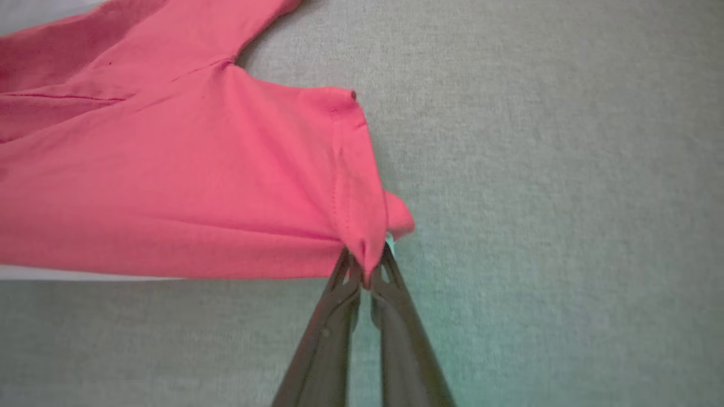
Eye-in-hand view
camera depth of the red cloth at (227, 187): 16.9 centimetres
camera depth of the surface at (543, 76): 19.6 centimetres
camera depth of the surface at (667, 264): 15.4 centimetres
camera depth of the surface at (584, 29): 20.9 centimetres
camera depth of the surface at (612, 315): 15.0 centimetres
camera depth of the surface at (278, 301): 16.5 centimetres
